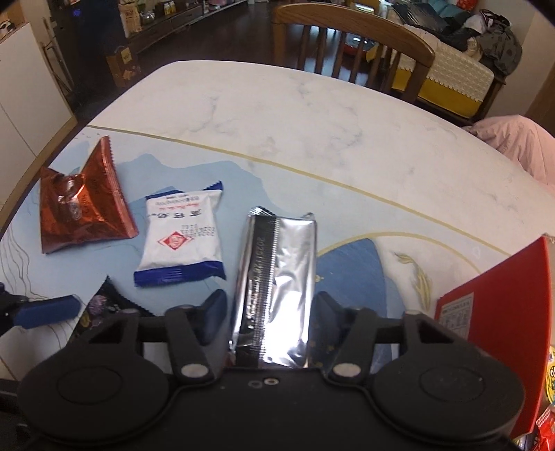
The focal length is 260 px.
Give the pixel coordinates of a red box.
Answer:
(499, 312)

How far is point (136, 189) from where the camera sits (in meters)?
0.207

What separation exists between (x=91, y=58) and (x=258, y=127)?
80.92 inches

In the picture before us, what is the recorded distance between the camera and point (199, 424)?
1.57 inches

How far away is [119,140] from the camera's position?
238 mm

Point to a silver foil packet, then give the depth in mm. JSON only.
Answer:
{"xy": [278, 288], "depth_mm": 151}

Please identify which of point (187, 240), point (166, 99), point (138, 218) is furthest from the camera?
point (166, 99)

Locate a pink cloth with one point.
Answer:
(519, 145)

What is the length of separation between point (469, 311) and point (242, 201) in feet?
0.598

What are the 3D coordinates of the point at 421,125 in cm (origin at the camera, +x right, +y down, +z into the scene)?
(18.7, -14.1, 26.3)

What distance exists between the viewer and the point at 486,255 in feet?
0.610

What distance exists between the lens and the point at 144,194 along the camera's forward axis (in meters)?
0.204

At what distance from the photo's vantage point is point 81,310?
0.512ft

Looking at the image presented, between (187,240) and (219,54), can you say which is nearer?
(187,240)

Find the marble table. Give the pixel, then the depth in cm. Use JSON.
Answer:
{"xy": [295, 115], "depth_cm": 25.4}

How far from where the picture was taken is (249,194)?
0.206m

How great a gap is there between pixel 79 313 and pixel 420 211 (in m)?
0.300

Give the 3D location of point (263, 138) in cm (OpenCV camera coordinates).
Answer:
(-0.9, -9.5, 23.6)

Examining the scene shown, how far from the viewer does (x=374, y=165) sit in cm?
22.5

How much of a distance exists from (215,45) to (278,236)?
2.550m

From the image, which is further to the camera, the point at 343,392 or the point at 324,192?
the point at 324,192
